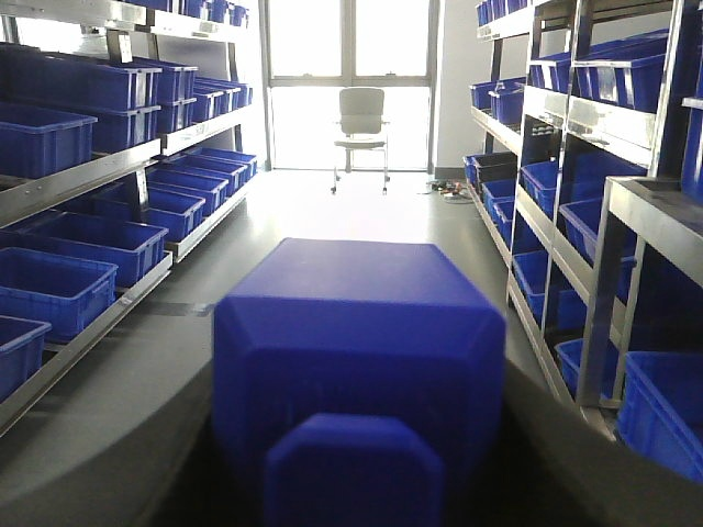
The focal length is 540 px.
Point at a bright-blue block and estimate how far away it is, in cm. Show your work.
Pixel: (367, 328)
Endpoints: (214, 362), (502, 367)
Span in the image = √((502 − 214)² + (367 − 362)²) = 288 px
Physical span ≈ 4.4 cm
Depth = focal length × physical span ÷ span in the image = 540 × 4.4 ÷ 288 = 8.2 cm
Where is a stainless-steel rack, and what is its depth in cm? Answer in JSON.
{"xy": [25, 198], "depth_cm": 155.3}
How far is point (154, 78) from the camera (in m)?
2.310
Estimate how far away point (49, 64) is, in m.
2.015
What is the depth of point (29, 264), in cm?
202.4
